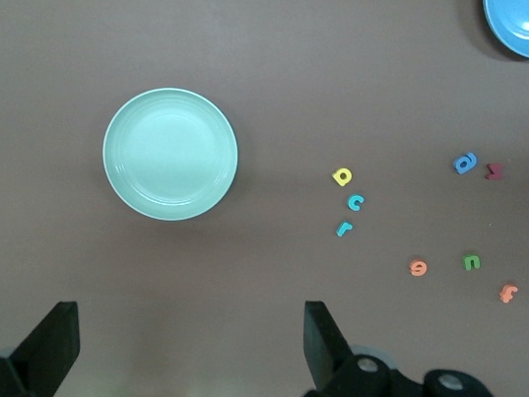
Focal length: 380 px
How deep is the green plate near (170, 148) relative to the fingertips, in the gripper's pointing direction, in cm? Use a full sentence.
Answer:
Only counting the approach direction, the green plate is forward of the fingertip plane by 42.2 centimeters.
Is the gripper pointing at the green plate tightly enough, meaning within 4.2 centimeters?
Answer:
No.
